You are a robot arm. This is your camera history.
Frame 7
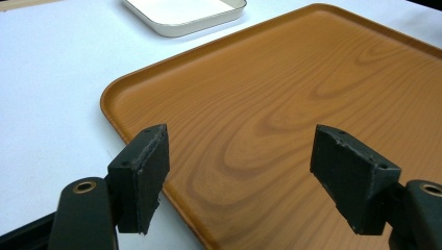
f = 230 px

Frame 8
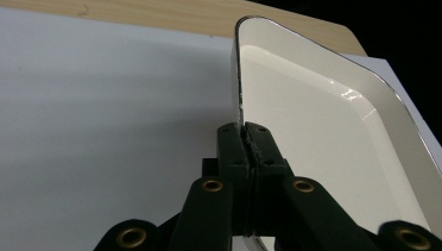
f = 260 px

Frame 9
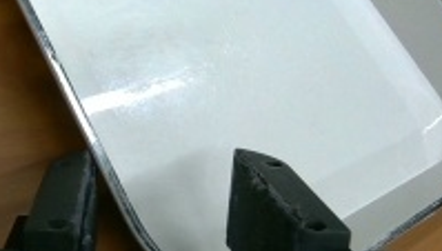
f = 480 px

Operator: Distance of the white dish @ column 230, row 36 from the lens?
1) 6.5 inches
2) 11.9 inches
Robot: 1) 6.5 inches
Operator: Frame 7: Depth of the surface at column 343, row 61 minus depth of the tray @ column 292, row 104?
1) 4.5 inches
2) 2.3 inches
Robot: 2) 2.3 inches
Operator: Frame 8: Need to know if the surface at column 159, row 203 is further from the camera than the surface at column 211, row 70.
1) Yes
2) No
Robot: 2) No
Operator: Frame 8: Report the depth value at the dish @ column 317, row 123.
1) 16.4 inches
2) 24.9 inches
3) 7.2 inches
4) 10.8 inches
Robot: 3) 7.2 inches
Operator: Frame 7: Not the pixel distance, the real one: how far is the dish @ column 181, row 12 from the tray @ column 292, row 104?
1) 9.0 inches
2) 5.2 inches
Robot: 1) 9.0 inches
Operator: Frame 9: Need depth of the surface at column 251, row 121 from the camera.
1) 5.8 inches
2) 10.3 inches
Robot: 1) 5.8 inches
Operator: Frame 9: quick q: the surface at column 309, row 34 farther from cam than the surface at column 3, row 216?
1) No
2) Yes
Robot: 2) Yes
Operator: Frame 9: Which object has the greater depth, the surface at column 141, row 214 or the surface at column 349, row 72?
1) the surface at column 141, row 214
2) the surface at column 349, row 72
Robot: 2) the surface at column 349, row 72
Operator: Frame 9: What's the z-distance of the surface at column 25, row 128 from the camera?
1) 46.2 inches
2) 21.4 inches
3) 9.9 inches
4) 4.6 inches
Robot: 4) 4.6 inches
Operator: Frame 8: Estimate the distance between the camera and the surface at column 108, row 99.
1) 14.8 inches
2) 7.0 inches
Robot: 2) 7.0 inches
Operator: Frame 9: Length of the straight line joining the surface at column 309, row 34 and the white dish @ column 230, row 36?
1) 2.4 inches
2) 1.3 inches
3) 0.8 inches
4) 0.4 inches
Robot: 2) 1.3 inches
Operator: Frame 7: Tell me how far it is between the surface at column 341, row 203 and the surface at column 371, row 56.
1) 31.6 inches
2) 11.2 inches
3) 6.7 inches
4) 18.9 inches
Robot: 2) 11.2 inches
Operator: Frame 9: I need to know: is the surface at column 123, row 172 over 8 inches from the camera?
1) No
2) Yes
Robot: 1) No
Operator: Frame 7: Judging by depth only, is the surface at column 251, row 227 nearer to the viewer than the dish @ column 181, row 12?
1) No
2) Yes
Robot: 2) Yes
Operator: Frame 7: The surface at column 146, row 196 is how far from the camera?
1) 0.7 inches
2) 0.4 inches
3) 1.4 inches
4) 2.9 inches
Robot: 4) 2.9 inches
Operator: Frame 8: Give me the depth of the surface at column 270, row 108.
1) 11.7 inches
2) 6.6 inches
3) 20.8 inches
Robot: 2) 6.6 inches
